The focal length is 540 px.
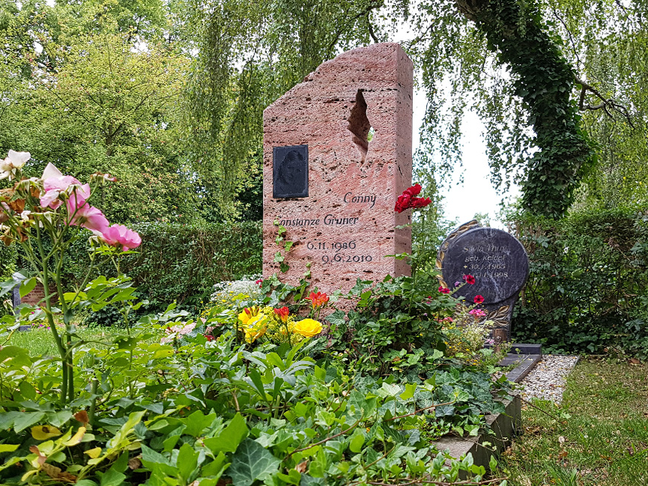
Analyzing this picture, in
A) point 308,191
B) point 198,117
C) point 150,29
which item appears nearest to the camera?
point 308,191

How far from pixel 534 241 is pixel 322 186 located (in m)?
4.99

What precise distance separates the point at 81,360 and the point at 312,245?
7.53 ft

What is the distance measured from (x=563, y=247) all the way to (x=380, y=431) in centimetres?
731

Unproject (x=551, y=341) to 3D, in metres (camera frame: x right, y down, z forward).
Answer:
(3.50, 1.52, 8.10)

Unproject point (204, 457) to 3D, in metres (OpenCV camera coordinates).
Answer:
(-0.30, 0.54, 1.35)

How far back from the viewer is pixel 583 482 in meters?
2.83

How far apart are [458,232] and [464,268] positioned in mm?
793

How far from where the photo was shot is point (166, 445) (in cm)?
138

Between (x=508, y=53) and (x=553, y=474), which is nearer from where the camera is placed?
(x=553, y=474)

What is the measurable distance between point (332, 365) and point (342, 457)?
4.32 feet

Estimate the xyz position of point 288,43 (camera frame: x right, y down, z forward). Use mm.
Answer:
(-608, -3490, 9397)

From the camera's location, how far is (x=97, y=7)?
19.7 metres

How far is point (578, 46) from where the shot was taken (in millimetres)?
9830

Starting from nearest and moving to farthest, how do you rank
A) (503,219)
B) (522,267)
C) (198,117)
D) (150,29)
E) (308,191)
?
(308,191), (522,267), (503,219), (198,117), (150,29)

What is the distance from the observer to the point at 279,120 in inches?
189

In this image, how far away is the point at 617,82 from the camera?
10422mm

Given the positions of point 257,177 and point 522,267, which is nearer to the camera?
point 522,267

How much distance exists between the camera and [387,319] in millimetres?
3689

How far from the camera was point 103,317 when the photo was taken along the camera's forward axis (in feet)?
35.6

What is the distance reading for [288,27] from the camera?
366 inches

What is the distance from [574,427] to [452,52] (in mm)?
8644

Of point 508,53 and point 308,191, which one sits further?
point 508,53
